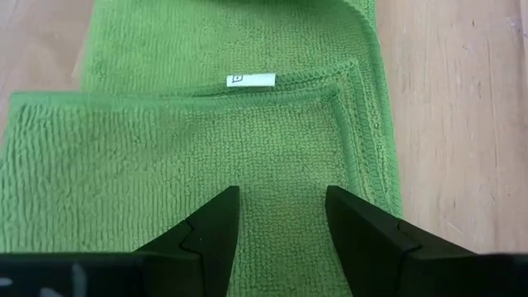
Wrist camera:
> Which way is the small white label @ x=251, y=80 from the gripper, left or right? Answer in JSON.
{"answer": "left"}
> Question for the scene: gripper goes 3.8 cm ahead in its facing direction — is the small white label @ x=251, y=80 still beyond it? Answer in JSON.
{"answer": false}
